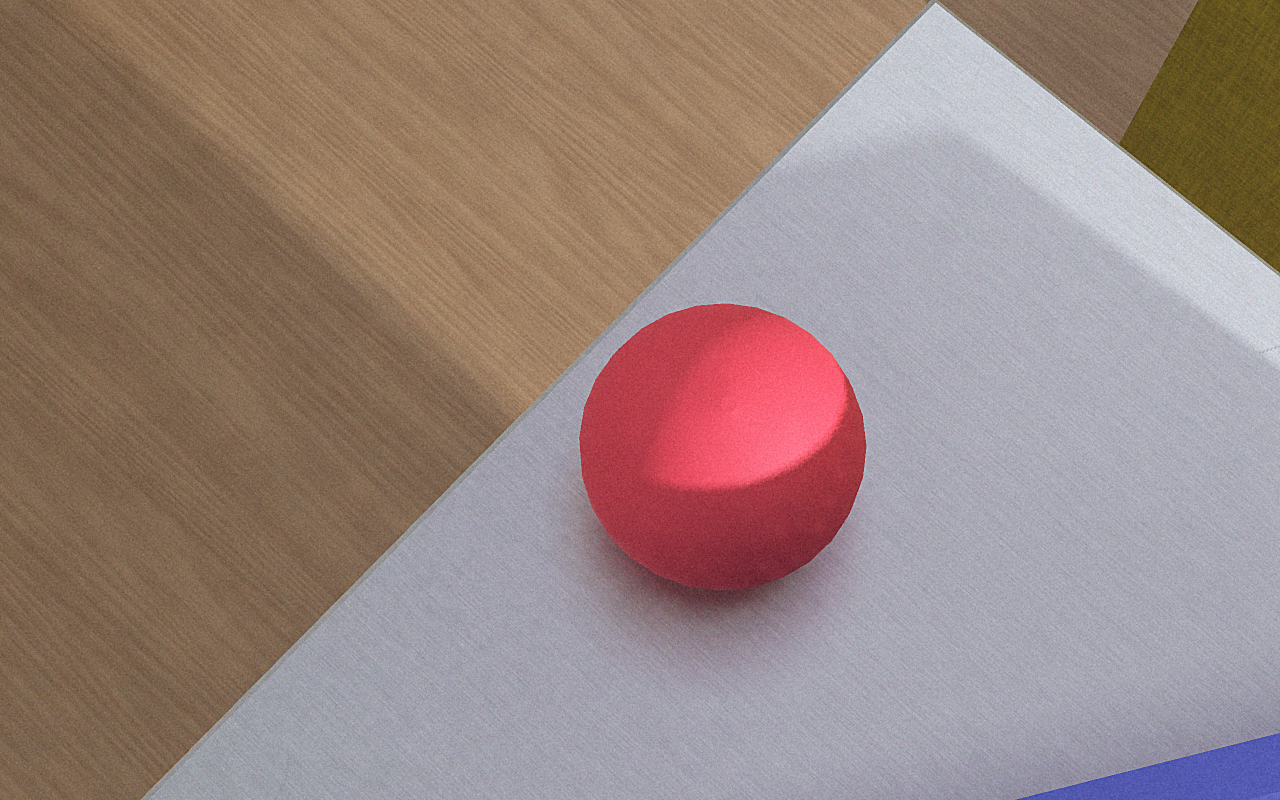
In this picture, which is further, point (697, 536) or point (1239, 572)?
point (1239, 572)

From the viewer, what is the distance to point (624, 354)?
47.0 cm

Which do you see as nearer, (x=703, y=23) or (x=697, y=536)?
(x=697, y=536)

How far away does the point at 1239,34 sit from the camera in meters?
1.079

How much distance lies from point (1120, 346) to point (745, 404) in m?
0.131

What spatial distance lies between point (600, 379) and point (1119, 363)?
0.481 feet

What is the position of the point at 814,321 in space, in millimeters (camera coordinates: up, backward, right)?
(21, -529, 47)

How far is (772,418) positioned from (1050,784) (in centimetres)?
12.4

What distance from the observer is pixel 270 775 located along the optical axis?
493 millimetres

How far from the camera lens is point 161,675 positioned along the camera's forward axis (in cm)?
132.4

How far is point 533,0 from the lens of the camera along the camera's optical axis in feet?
4.842

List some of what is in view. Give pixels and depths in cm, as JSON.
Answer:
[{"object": "ball", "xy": [722, 447], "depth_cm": 44.7}]

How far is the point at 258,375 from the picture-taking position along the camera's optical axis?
138.7 cm

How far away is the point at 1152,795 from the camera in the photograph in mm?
374

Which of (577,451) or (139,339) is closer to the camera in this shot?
(577,451)

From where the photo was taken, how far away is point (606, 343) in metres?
0.527

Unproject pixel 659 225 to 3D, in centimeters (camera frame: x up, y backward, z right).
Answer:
(12.5, -142.2, 1.4)

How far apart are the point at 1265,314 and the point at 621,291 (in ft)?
2.941
